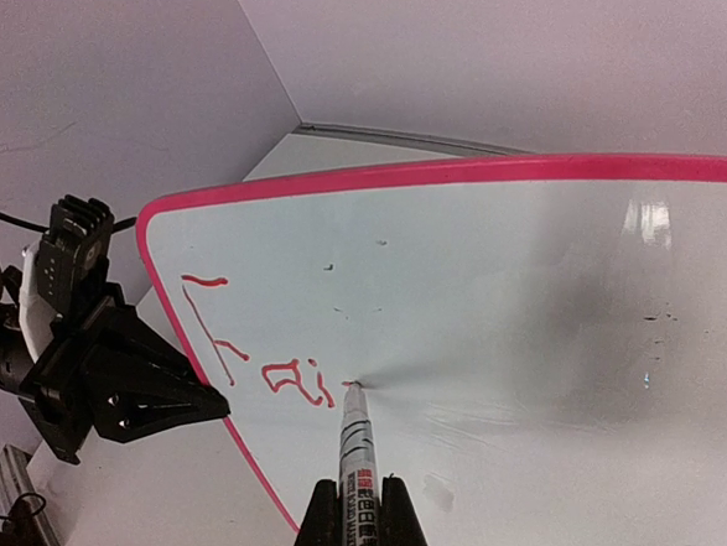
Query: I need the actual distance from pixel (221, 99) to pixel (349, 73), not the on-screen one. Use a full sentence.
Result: Pixel (221, 99) and pixel (349, 73) are 20.7 cm apart.
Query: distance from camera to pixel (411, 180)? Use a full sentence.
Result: The camera sees pixel (411, 180) at a depth of 11.4 cm.
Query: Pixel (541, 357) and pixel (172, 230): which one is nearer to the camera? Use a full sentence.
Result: Looking at pixel (541, 357) and pixel (172, 230), what sits nearer the lens is pixel (541, 357).
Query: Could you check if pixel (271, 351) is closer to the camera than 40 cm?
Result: Yes.
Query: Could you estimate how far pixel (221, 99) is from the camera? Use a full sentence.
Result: Pixel (221, 99) sits 61.3 cm from the camera.
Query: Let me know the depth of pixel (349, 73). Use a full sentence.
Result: Seen from the camera, pixel (349, 73) lies at a depth of 58.8 cm.
